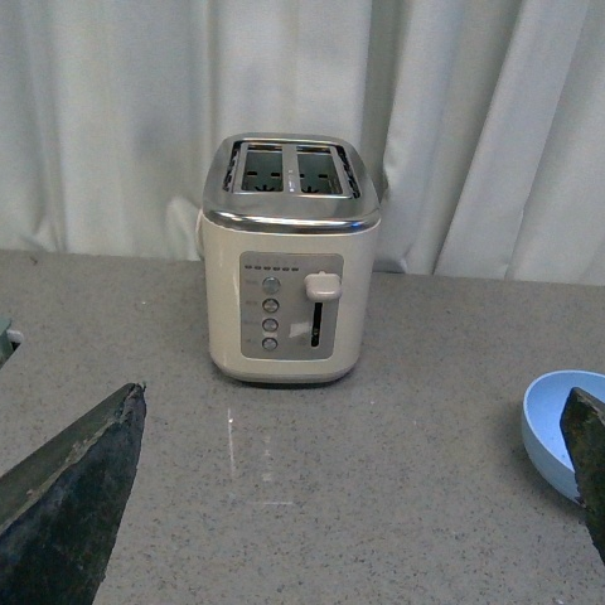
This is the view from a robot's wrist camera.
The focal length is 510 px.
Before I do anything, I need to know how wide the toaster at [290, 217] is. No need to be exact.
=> Roughly 143 mm.
